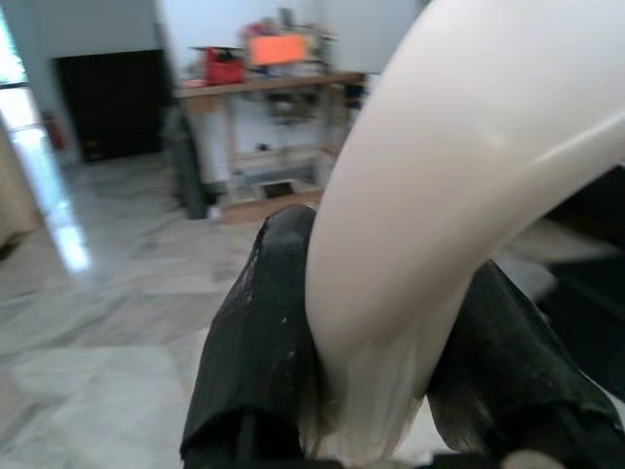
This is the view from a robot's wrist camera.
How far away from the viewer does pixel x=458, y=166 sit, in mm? 62 millimeters
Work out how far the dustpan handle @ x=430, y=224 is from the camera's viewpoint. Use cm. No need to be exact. 6 centimeters
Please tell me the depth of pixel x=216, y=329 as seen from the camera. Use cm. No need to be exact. 6 centimeters
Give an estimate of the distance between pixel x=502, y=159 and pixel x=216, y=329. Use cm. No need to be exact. 5 centimeters
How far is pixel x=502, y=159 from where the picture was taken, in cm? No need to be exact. 6 centimeters
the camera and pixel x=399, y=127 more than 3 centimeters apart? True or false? True
